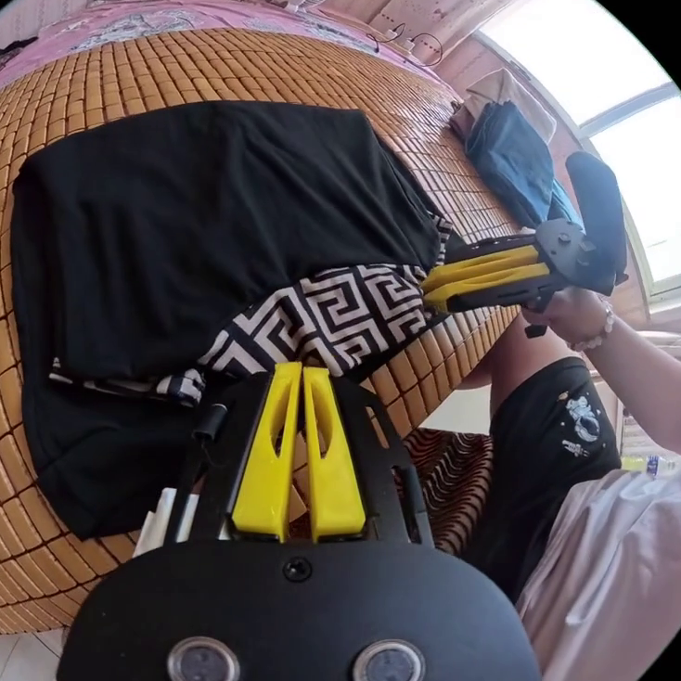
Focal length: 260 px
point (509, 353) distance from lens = 413 mm
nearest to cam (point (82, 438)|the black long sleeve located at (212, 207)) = Point (82, 438)
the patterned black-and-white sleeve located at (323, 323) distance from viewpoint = 193 mm
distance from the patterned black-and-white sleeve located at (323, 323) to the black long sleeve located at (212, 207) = 131 mm
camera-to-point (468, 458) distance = 344 mm
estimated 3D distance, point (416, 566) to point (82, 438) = 186 mm
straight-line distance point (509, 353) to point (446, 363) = 226 mm
